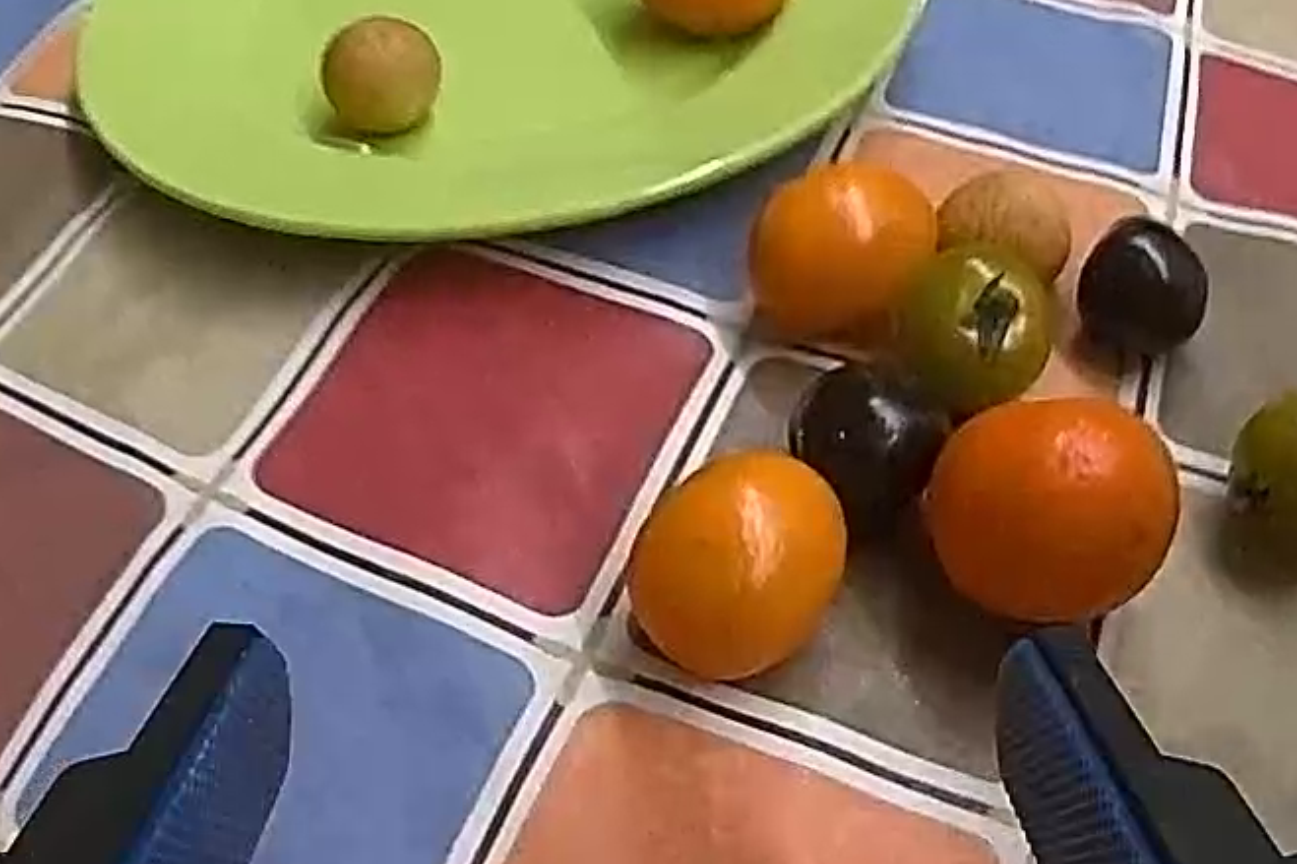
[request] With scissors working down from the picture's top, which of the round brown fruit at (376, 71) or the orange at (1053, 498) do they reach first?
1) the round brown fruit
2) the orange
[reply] 1) the round brown fruit
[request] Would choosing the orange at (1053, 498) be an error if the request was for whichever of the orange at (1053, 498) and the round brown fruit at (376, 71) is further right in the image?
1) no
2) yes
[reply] 1) no
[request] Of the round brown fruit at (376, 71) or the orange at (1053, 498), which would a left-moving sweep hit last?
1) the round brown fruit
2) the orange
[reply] 1) the round brown fruit
